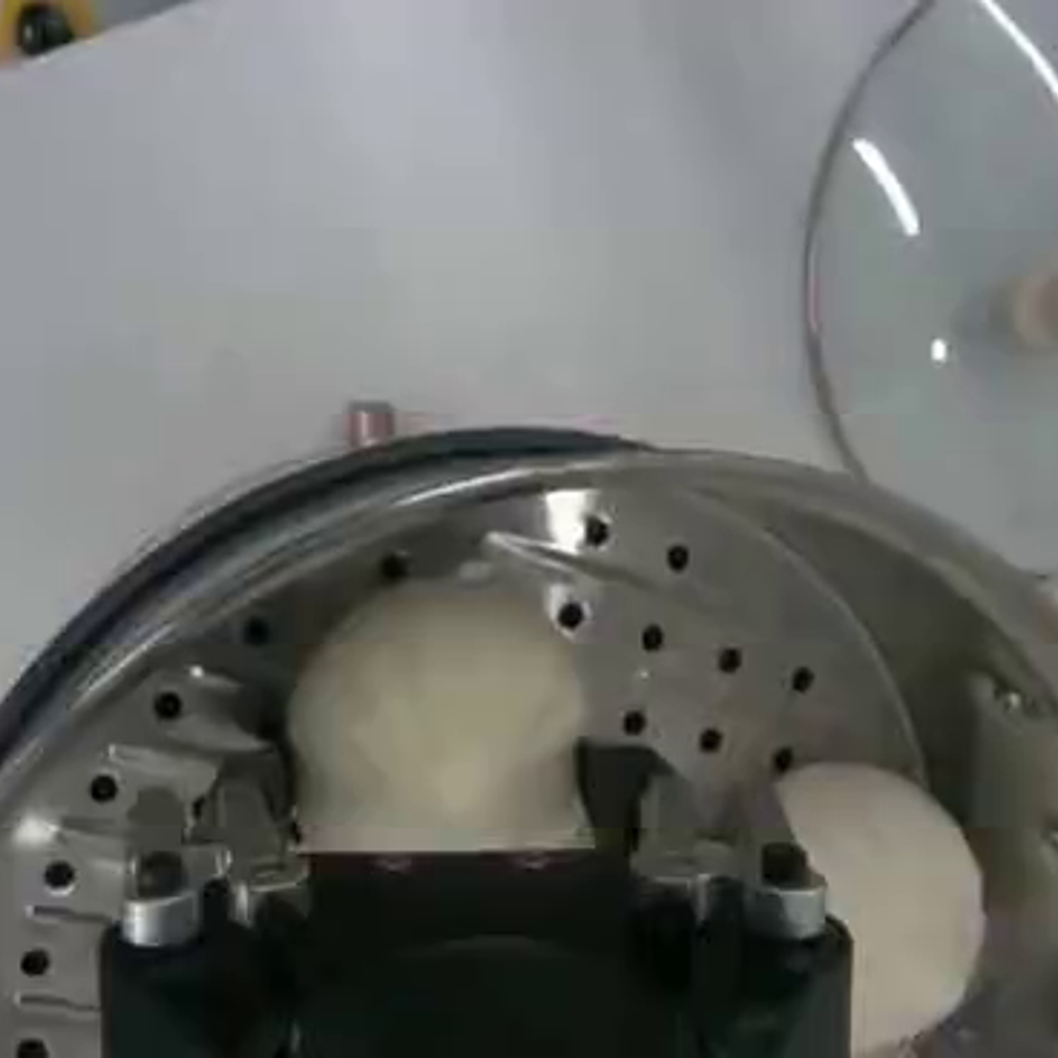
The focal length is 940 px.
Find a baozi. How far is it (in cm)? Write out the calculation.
Location: (444, 705)
Opposite edges: (288, 721), (581, 710)
Size in pixels = √((581 - 288)² + (721 - 710)²) = 293 px
Actual size ≈ 6.2 cm
Distance = focal length × actual size / size in pixels = 940 × 6.2 / 293 = 19.9 cm
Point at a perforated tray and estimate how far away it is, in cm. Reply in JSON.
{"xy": [734, 616], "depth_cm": 25.5}
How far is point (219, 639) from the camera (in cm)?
22.2
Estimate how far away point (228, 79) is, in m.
0.35
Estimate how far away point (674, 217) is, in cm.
39.3
